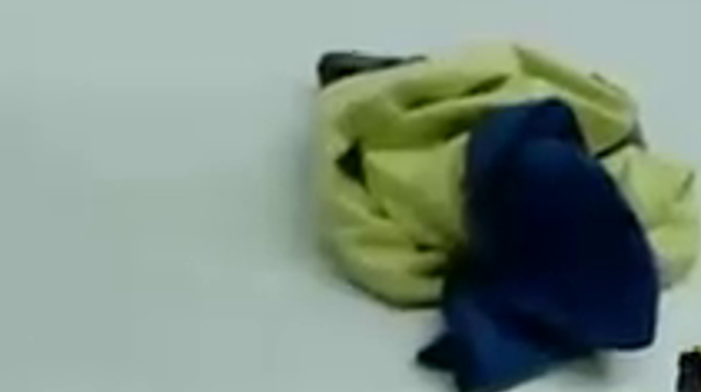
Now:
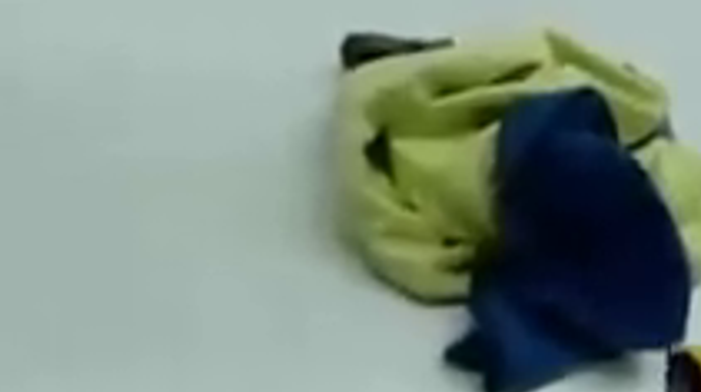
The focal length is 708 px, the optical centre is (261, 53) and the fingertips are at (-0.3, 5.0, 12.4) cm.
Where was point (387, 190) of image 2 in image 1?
[361, 199]
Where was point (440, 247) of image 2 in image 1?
[413, 253]
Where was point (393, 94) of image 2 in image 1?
[365, 108]
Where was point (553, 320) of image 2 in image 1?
[525, 322]
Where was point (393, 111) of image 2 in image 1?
[366, 124]
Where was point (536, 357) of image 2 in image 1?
[508, 357]
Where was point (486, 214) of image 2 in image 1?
[458, 221]
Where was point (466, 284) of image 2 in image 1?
[439, 288]
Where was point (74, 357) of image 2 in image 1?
[58, 364]
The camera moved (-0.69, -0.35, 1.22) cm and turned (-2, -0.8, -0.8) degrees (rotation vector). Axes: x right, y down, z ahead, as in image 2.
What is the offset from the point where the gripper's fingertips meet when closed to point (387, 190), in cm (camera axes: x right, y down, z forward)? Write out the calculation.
Match in image 1: (361, 199)
Lens distortion: too large to triangulate
Depth by eye ≈ 31.7 cm
Right of the camera ≈ 5.8 cm
Down from the camera ≈ 6.3 cm
Offset = (right, down, depth) − fingertips = (5.8, 6.3, 31.7) − (-0.3, 5.0, 12.4) = (6.1, 1.3, 19.3) cm
Between the fingers? no
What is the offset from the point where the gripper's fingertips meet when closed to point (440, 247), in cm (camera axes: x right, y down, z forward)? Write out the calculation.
Match in image 1: (413, 253)
Lens distortion: too large to triangulate
Depth by eye ≈ 29.8 cm
Right of the camera ≈ 7.9 cm
Down from the camera ≈ 8.6 cm
Offset = (right, down, depth) − fingertips = (7.9, 8.6, 29.8) − (-0.3, 5.0, 12.4) = (8.2, 3.6, 17.4) cm
Between the fingers? no
